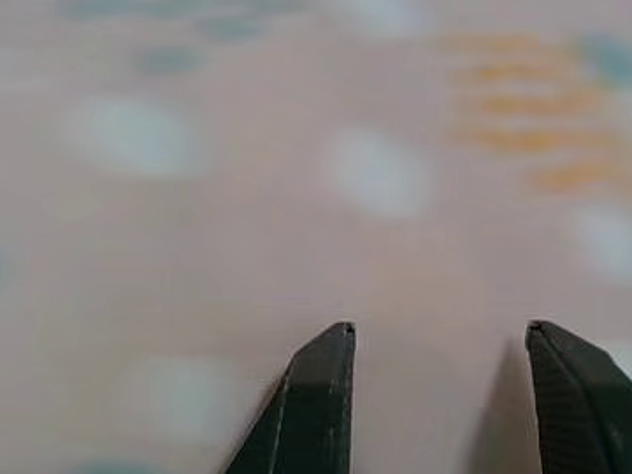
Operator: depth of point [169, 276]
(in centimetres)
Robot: About 11.1 cm
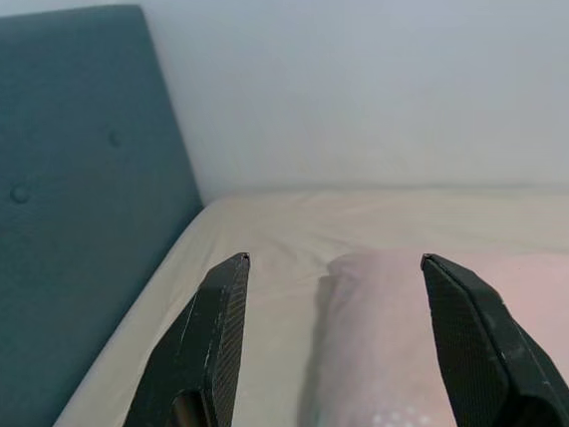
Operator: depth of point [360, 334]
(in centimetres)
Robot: About 42.1 cm
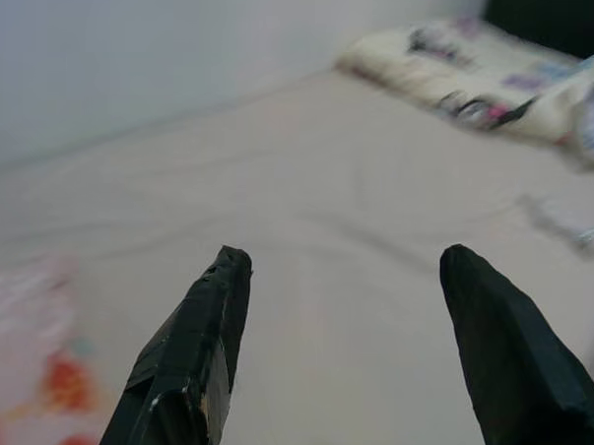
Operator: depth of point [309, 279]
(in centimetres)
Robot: About 57.2 cm
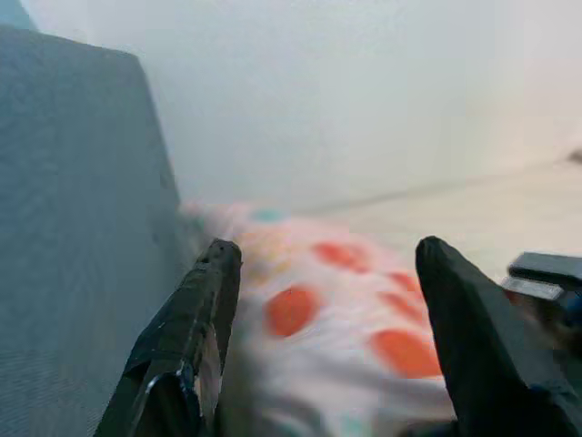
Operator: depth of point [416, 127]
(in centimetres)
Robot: About 95.1 cm
